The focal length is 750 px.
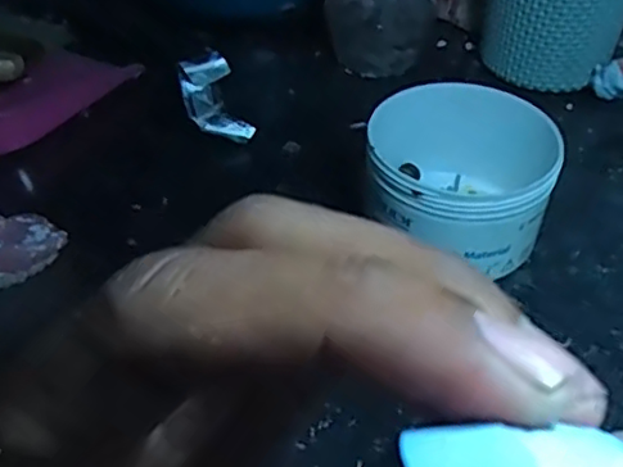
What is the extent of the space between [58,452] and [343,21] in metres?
0.43

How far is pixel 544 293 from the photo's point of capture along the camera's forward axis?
368 millimetres

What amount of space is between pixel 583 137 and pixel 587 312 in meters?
0.15

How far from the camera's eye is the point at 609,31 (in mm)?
466

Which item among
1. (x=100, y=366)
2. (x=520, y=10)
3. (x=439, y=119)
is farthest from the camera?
(x=520, y=10)

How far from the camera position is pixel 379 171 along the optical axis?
348 mm

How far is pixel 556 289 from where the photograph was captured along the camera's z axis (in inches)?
14.53

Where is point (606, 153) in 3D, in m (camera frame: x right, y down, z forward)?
(0.180, -0.049, 0.455)

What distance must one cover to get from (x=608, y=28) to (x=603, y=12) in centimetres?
1.5

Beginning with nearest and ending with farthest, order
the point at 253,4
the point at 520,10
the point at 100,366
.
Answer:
the point at 100,366, the point at 520,10, the point at 253,4

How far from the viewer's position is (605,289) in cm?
36.9

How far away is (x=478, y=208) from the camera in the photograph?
1.112 ft

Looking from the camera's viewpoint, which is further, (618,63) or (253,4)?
(253,4)

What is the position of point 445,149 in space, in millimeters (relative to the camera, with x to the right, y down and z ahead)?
(74, -46, 411)

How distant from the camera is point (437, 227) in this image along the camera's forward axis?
34.1 cm

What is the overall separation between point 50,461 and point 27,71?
0.44m

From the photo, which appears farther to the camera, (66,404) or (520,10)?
(520,10)

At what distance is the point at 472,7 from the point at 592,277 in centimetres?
26.1

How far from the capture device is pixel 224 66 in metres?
0.48

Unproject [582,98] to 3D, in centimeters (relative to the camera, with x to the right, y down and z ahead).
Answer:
(18.0, -9.0, 49.4)

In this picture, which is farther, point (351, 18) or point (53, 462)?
point (351, 18)

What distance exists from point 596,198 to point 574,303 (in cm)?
8.3

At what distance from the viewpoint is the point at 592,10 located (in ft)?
1.49
